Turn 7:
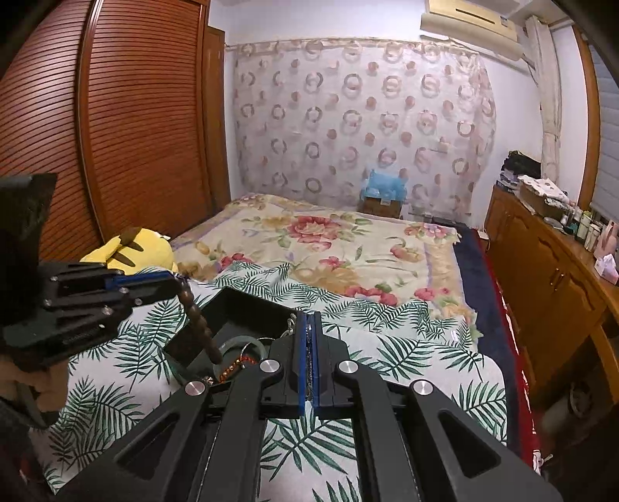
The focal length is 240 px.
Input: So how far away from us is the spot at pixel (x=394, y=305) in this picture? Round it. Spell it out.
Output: Seventy-two centimetres.
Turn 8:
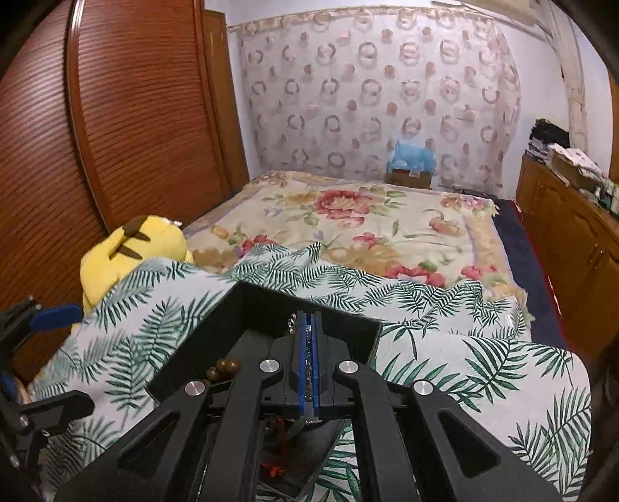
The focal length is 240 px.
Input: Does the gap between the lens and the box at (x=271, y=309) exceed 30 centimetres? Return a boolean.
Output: False
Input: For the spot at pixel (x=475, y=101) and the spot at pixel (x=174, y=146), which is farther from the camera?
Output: The spot at pixel (x=475, y=101).
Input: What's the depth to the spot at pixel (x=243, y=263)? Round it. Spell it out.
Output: Seventy-five centimetres.
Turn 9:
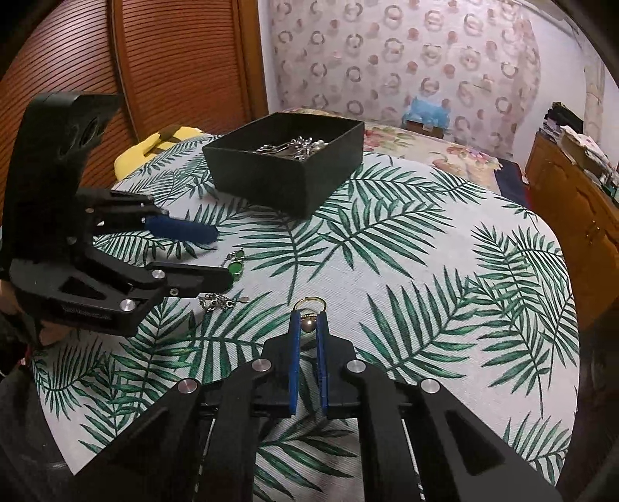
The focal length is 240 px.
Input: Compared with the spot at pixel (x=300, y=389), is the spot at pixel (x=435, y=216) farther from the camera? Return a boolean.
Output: True
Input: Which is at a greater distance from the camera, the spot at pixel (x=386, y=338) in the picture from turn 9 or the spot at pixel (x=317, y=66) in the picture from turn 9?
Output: The spot at pixel (x=317, y=66) in the picture from turn 9.
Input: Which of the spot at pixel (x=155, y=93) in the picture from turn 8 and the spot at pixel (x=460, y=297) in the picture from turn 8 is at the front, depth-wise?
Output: The spot at pixel (x=460, y=297) in the picture from turn 8.
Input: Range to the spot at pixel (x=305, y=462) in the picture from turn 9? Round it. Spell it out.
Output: Nine centimetres.
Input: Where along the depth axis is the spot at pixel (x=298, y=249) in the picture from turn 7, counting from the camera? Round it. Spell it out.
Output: One hundred five centimetres.
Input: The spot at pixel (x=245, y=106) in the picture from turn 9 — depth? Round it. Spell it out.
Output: One hundred seventeen centimetres.
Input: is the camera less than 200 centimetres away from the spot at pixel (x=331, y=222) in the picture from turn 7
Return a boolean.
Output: True
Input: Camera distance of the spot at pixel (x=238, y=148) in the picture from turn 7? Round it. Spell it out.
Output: Two hundred ten centimetres.
